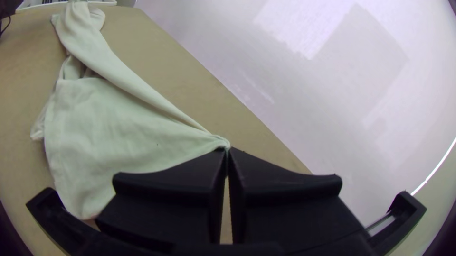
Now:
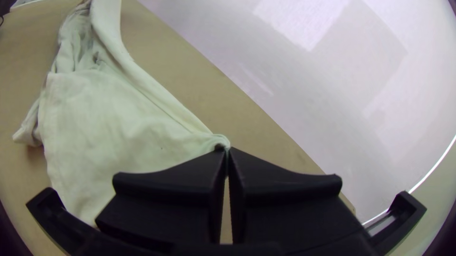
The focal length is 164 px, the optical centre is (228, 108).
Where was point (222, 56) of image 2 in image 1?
[222, 65]
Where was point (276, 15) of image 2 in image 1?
[274, 24]
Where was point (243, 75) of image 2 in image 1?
[242, 84]
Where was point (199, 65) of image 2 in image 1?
[199, 74]
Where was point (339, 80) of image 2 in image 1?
[336, 88]
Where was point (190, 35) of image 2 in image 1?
[191, 44]
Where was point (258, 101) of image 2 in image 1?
[257, 109]
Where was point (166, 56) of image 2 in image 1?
[167, 65]
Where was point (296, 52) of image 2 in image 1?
[294, 61]
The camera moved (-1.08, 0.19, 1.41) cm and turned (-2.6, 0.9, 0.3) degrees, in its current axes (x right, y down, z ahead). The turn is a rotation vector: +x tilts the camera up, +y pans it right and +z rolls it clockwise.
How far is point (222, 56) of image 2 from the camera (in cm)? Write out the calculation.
In image 1: (222, 65)
Lens distortion: small
With the camera's turn undone = (222, 65) rotated by (2.6, -0.9, -0.3) degrees = (219, 57)
Disparity in x = 219 - 222 = -3 px, too small to triangulate
Depth ~ 54.8 cm
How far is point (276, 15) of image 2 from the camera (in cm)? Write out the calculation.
In image 1: (274, 24)
Lens distortion: too large to triangulate
Depth ~ 42.8 cm
